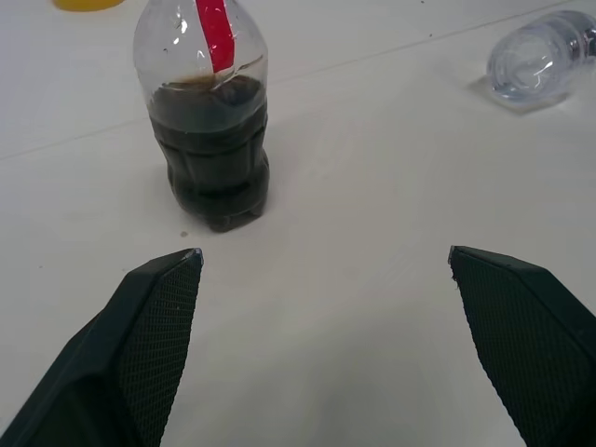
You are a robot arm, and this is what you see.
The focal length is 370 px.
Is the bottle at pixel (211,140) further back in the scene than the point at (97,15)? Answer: No
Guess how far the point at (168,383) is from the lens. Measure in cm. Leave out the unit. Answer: 7.3
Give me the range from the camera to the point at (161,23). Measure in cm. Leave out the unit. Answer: 15.5
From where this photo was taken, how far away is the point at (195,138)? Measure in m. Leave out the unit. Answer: 0.179
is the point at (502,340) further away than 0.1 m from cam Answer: No
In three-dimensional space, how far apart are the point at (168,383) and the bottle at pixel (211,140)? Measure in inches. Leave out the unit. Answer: 5.2
